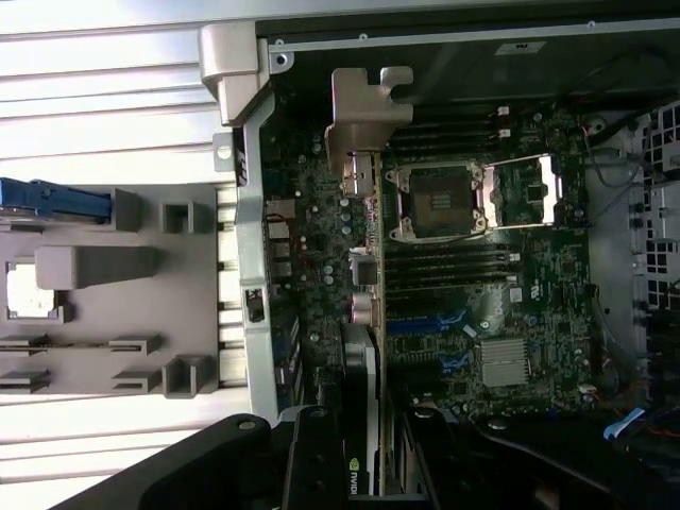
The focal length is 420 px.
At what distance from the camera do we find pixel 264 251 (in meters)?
0.249

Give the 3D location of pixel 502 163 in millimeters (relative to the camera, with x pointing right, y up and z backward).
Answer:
(146, 87, -374)

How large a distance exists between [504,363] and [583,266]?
0.123m

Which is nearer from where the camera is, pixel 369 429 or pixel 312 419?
pixel 312 419

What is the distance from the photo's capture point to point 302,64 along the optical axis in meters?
0.263

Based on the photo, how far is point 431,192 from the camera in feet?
1.297

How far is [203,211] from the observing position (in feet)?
1.331

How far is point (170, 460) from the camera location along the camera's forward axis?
0.276ft

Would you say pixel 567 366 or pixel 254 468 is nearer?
pixel 254 468

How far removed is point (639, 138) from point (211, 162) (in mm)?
425

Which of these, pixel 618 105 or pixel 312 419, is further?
pixel 618 105

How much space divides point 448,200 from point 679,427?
0.270 meters

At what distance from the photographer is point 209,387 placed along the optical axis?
16.23 inches

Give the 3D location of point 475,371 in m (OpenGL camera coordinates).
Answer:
(0.132, -0.108, -0.404)

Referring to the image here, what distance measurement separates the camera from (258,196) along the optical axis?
0.860 ft

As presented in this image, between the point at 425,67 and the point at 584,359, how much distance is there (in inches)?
12.35

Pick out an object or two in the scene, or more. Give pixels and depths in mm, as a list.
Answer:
- small finned heatsink (504, 361): 401 mm
- open processor socket (440, 202): 396 mm

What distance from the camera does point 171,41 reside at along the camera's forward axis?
407mm
